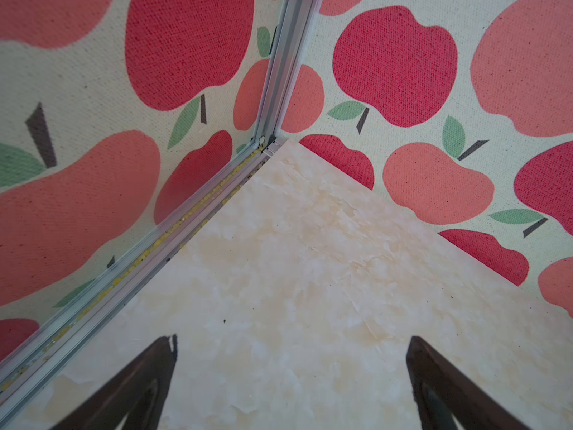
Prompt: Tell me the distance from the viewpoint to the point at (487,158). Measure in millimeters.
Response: I'd say 378 mm.

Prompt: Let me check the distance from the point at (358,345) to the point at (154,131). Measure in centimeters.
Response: Close to 33 cm.

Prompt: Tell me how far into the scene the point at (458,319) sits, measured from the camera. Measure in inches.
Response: Looks like 15 in.

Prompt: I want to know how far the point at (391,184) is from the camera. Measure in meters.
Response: Around 0.48 m.

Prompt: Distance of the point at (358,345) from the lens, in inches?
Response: Looks like 12 in.

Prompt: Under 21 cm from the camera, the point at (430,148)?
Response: no

